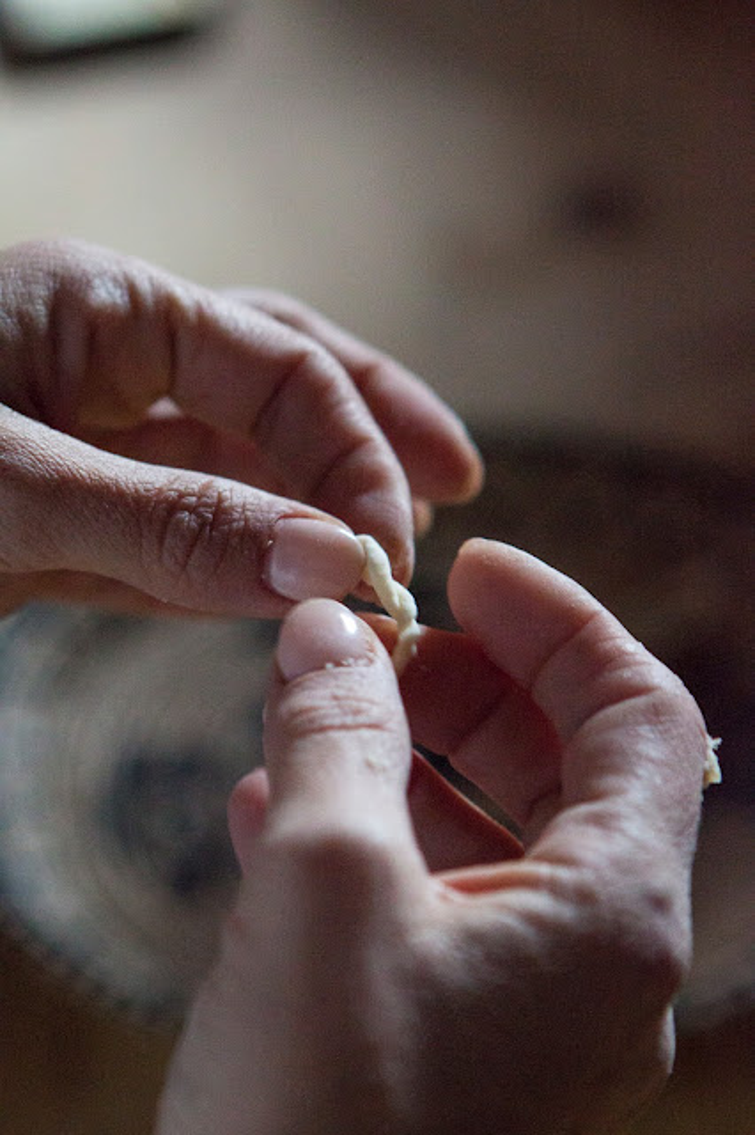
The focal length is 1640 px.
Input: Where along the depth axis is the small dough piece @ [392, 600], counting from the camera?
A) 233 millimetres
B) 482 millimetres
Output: A
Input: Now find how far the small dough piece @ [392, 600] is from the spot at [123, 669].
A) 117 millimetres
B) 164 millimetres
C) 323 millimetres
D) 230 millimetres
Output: A
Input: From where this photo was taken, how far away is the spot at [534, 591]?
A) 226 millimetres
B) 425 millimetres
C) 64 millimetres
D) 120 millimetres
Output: A
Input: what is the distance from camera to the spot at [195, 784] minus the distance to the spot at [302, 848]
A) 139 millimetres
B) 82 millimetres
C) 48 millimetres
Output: A
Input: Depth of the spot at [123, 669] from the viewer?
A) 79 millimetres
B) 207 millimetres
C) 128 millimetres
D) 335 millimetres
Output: D
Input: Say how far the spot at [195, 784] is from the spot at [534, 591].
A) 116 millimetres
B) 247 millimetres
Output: A
